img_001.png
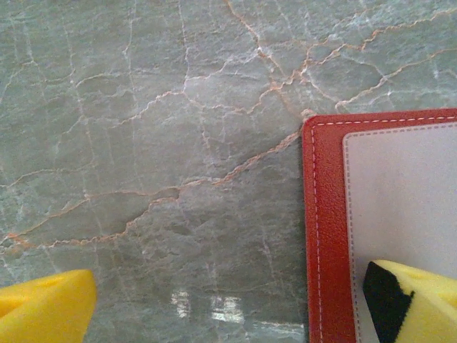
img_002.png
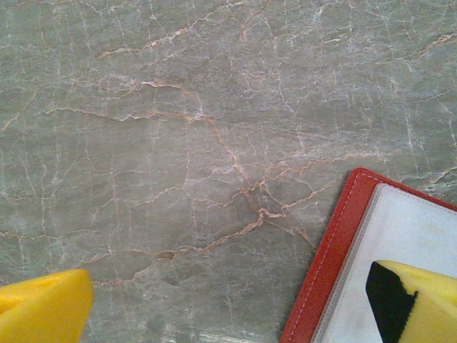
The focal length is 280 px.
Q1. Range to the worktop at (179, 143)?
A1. About 16.1 cm from the camera.

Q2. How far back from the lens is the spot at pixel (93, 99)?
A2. Around 17.0 cm.

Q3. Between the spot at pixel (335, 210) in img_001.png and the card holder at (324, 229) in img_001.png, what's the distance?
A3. That's roughly 0.8 cm.

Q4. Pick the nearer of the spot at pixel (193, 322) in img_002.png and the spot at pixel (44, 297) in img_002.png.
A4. The spot at pixel (44, 297) in img_002.png, by the look of it.

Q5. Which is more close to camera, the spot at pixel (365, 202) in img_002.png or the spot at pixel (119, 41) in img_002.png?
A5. the spot at pixel (365, 202) in img_002.png

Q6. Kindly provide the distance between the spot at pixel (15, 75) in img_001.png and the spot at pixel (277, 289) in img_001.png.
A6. Roughly 13.2 cm.

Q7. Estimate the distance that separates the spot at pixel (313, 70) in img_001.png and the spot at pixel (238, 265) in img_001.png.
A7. About 7.6 cm.

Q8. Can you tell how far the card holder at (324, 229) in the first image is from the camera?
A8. 10.1 cm from the camera.

